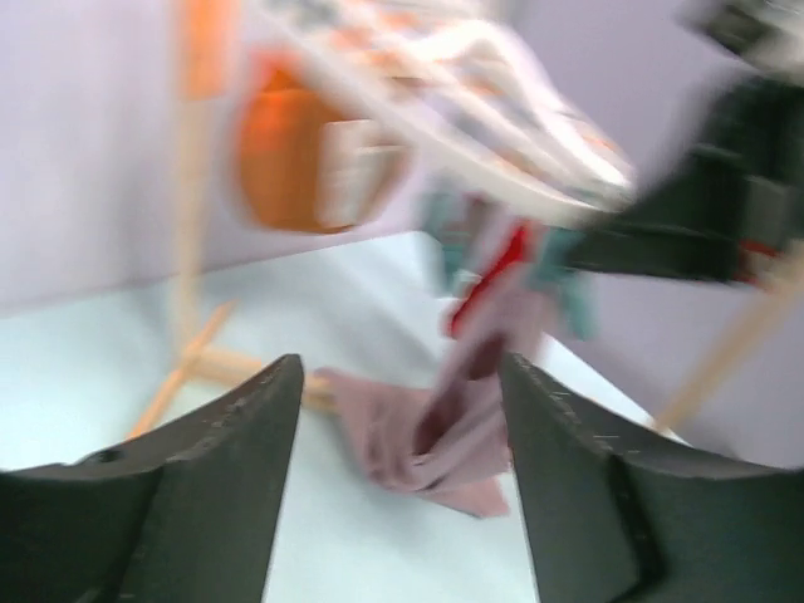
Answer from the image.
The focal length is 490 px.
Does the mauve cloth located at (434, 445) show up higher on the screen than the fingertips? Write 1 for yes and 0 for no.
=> 0
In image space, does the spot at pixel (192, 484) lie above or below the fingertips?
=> below
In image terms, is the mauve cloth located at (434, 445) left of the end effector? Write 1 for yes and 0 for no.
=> 0
